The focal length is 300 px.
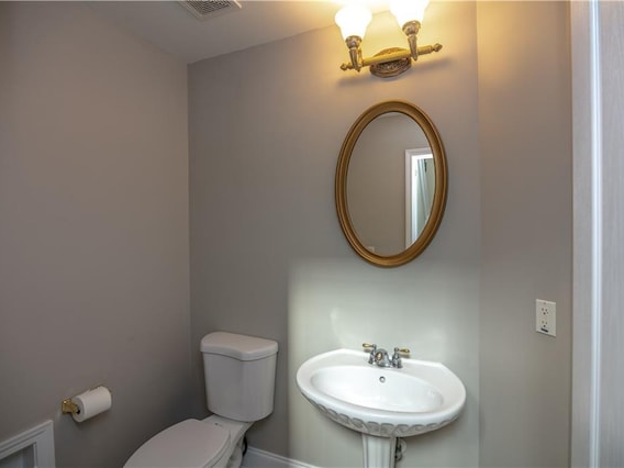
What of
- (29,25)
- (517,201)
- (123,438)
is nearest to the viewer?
(517,201)

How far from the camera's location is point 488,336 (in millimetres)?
1188

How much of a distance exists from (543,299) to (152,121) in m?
2.05

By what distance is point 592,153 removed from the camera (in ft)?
1.97

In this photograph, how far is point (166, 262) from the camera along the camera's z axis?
184 centimetres

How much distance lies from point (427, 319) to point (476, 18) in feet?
4.35

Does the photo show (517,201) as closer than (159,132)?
Yes

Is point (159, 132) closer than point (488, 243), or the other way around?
point (488, 243)

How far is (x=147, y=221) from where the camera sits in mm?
1737

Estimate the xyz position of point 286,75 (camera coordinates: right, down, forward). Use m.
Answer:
(-0.14, -0.88, 1.67)

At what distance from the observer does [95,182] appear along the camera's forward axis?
1.49 meters

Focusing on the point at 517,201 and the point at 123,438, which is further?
the point at 123,438

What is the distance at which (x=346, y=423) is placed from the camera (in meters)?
1.09

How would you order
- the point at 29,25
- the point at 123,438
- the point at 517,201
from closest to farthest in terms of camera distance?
the point at 517,201 → the point at 29,25 → the point at 123,438

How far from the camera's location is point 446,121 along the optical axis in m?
1.31

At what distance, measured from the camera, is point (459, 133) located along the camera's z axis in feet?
4.20

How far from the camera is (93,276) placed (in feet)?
4.89

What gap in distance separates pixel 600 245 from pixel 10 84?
1964 mm

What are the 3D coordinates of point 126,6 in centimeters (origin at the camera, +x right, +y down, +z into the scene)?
(-87, -108, 146)

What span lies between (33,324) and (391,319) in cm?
152

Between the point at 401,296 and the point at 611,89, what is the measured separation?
1030mm

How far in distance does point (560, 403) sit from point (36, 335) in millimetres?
1960

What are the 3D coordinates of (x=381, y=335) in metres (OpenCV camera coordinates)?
(0.35, 0.50, 1.44)
